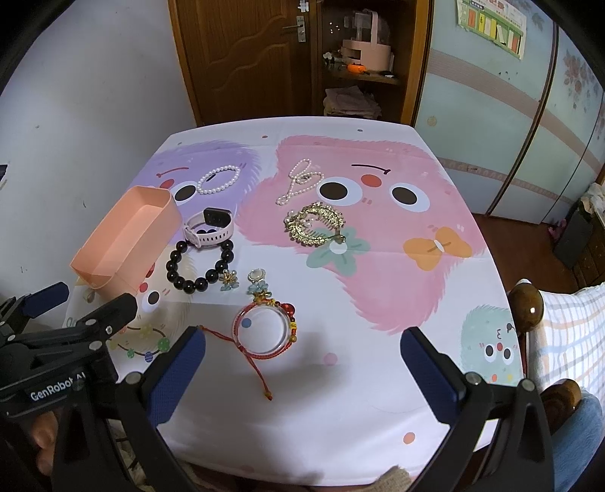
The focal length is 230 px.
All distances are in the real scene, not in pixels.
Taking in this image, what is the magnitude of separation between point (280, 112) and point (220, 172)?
1312 mm

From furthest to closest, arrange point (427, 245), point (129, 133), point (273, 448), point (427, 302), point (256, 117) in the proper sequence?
point (256, 117) > point (129, 133) > point (427, 245) > point (427, 302) > point (273, 448)

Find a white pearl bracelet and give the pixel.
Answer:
[218, 180]

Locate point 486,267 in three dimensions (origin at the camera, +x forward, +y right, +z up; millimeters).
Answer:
(248, 254, -9)

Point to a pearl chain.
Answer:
(299, 182)

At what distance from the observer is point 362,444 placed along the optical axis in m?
0.15

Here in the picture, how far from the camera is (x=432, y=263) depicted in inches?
10.08

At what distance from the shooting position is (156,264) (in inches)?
10.48

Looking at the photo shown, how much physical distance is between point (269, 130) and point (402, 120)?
25.92 inches

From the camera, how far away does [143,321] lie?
0.22 m

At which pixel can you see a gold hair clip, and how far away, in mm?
(314,223), 293 mm

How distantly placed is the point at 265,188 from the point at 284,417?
0.30 metres

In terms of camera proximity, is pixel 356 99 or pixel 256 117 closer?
pixel 356 99

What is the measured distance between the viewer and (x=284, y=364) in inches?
7.86

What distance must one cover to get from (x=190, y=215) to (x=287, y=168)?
177 mm

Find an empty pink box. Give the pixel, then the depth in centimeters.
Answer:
[125, 242], 28.9 centimeters

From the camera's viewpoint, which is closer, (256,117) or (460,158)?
(460,158)

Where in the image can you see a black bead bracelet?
[199, 265]

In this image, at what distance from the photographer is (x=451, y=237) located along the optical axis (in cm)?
27.9

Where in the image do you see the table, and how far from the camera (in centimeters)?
[378, 397], 17.7 centimeters

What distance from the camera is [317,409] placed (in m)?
0.17

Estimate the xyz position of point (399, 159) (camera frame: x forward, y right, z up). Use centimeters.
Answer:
(38.5, 18.4, 19.2)

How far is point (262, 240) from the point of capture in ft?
0.92
